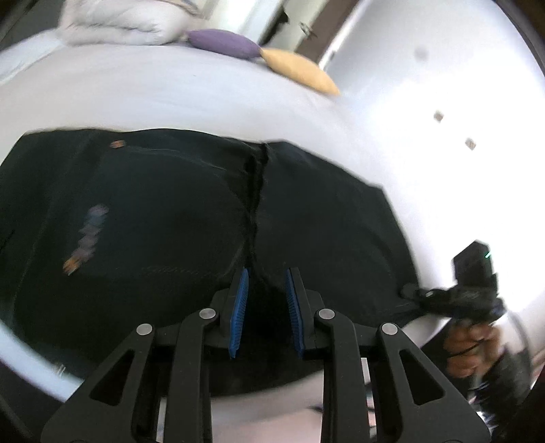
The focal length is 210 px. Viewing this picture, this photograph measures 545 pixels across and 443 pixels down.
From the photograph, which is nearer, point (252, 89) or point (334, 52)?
point (252, 89)

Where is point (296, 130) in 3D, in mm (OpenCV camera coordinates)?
(63, -207, 440)

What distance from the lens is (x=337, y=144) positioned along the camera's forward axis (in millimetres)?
496

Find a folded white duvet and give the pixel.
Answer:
(112,20)

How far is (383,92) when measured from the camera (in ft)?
5.793

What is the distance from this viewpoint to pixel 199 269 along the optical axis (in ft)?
0.492

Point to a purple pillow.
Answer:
(221, 41)

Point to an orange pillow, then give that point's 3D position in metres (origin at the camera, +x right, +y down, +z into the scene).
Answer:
[300, 68], at (0.159, -0.778, 0.853)

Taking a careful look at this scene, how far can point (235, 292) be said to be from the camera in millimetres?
95

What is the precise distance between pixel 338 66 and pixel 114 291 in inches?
146.90

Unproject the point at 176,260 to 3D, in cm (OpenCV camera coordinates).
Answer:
(-7.0, 2.9, 14.7)

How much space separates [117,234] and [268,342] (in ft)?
0.483

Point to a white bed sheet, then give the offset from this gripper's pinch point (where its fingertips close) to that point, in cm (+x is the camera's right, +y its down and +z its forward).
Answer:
(170, 95), offset (-20.1, -29.0, 20.5)

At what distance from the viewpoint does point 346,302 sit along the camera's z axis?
0.203 m

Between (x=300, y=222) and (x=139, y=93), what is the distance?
399 millimetres

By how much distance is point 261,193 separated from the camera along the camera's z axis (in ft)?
0.752

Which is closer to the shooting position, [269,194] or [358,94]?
[269,194]

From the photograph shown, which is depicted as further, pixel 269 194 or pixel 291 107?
pixel 291 107

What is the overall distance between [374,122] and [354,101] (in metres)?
0.563

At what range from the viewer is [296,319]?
3.18 inches

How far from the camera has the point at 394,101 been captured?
162.7 cm
